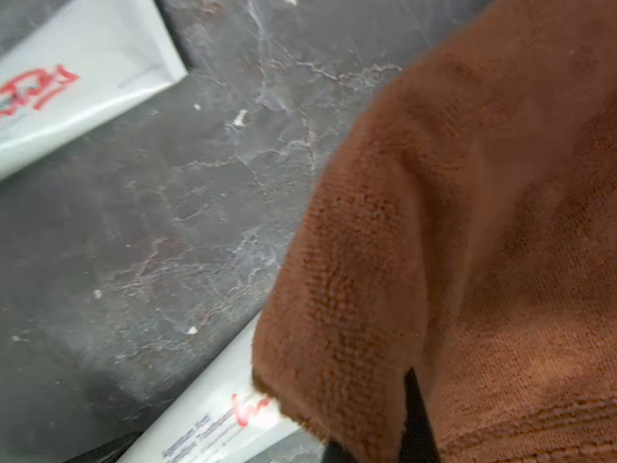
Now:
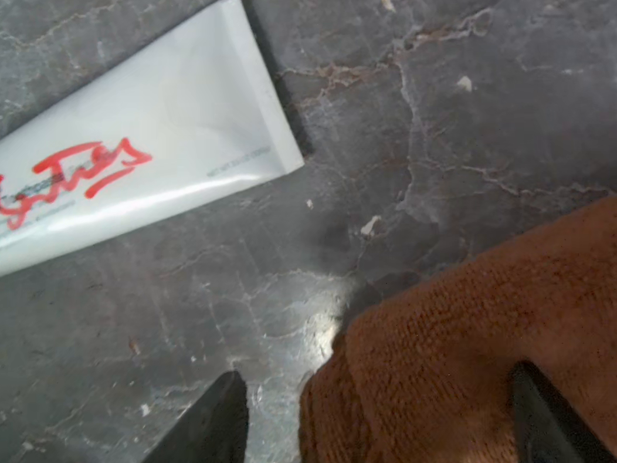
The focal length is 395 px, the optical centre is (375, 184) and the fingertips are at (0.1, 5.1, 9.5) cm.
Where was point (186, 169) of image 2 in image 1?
[103, 84]
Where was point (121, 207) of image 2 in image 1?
[60, 116]
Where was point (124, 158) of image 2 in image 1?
[59, 78]
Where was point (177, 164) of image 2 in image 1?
[97, 80]
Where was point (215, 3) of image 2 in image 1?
out of view
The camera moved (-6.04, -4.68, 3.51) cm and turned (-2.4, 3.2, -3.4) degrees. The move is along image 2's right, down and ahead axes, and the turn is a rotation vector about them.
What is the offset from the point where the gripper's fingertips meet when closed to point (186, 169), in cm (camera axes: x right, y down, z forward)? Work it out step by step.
Match in image 1: (103, 84)
Lens distortion: small
Corrected for the turn = (103, 84) rotated by (2.4, -3.2, 3.4) degrees = (73, 44)
Parallax in y = 44 − 169 = -125 px
Pixels from centre = 44 − 184 = -140 px
Depth = (focal length × move down − pixels from centre × move ahead) ÷ parallax = (395 × (-4.68) − (-140) × 3.51) ÷ (-125) = (-1848.6 − (-491.4)) ÷ (-125) = -1357.2 ÷ (-125) = 10.9 cm
Right of the camera = (x − centre x) × depth ÷ focal length = (186 − 375) × 10.9 ÷ 395 = -5.2 cm
Down from the camera = (y − centre y) × depth ÷ focal length = (169 − 184) × 10.9 ÷ 395 = -0.4 cm
Offset = (right, down, depth) − fingertips = (-5.2, -0.4, 10.9) − (0.1, 5.1, 9.5) = (-5.3, -5.5, 1.4) cm
Between the fingers? no
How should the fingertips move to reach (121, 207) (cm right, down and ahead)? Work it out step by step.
Match in image 1: (60, 116)
Lens distortion: small
Corrected for the turn = (60, 116) rotated by (2.4, -3.2, 3.4) degrees = (24, 75)
Parallax in y = 75 − 207 = -132 px
Pixels from centre = 75 − 184 = -109 px
Depth = (focal length × move down − pixels from centre × move ahead) ÷ parallax = (395 × (-4.68) − (-109) × 3.51) ÷ (-132) = (-1848.6 − (-382.59)) ÷ (-132) = -1466.01 ÷ (-132) = 11.1 cm
Right of the camera = (x − centre x) × depth ÷ focal length = (121 − 375) × 11.1 ÷ 395 = -7.1 cm
Down from the camera = (y − centre y) × depth ÷ focal length = (207 − 184) × 11.1 ÷ 395 = 0.6 cm
Offset = (right, down, depth) − fingertips = (-7.1, 0.6, 11.1) − (0.1, 5.1, 9.5) = (-7.2, -4.5, 1.6) cm
Between the fingers? no
